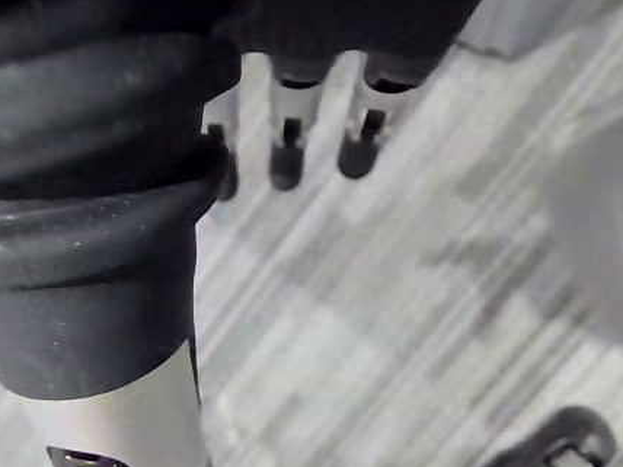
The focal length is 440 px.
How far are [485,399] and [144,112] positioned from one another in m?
0.607

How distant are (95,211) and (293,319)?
23.13 inches

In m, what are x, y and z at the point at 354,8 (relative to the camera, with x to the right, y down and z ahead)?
(0.007, -0.038, 0.076)

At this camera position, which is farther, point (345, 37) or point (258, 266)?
point (258, 266)

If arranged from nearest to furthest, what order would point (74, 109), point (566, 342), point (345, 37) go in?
1. point (74, 109)
2. point (345, 37)
3. point (566, 342)

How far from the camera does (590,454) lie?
0.539 meters

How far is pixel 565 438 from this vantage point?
544 mm

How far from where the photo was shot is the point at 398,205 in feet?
1.988

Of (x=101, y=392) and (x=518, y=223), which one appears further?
(x=518, y=223)

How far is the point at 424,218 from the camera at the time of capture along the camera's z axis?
59.8cm

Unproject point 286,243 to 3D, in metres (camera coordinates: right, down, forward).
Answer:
(-0.037, 0.015, 0.632)

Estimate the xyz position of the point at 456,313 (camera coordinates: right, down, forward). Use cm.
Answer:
(18.1, 10.1, 58.0)

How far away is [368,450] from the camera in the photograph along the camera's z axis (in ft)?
1.933

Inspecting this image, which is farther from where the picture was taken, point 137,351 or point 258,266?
point 258,266

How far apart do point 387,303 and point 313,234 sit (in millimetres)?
136

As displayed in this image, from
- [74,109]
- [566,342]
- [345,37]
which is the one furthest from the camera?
[566,342]

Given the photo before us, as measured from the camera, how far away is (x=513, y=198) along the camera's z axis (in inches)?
22.59

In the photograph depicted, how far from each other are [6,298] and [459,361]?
0.588 metres

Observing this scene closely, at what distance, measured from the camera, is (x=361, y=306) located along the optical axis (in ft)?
1.986

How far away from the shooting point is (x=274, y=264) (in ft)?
2.079

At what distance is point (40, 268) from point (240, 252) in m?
0.601

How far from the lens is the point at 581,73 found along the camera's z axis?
1.876 ft

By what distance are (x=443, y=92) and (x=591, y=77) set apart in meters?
0.166
